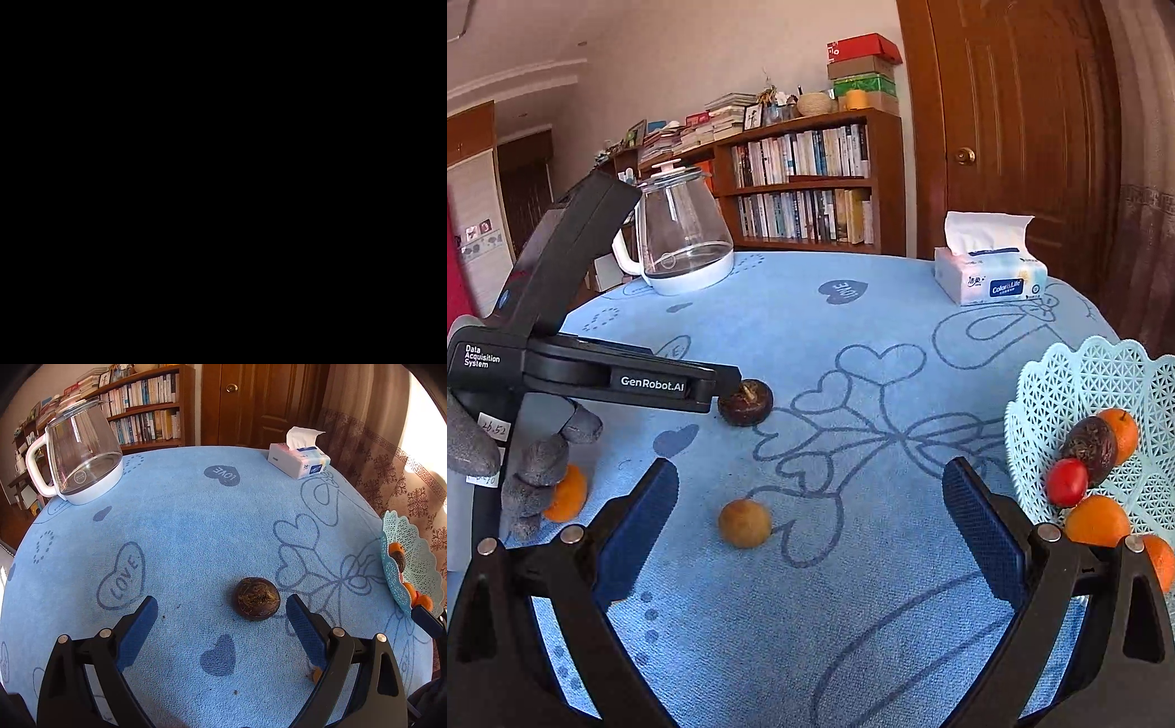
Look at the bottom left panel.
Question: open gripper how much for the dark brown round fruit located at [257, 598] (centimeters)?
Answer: Somewhere near 4.3 cm.

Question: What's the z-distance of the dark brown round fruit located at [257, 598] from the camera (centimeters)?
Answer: I'd say 13.6 cm.

